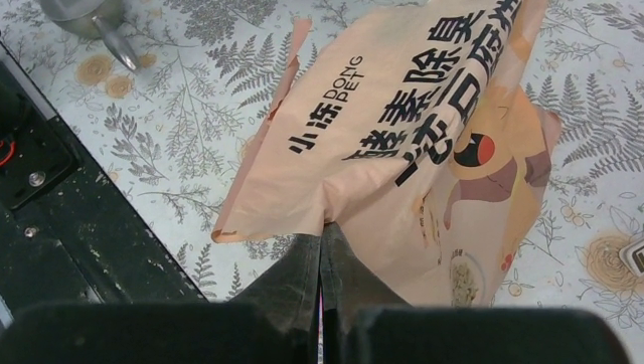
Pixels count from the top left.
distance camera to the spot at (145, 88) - 0.432 m
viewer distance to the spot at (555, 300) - 0.309 m
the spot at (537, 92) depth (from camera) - 0.384 m
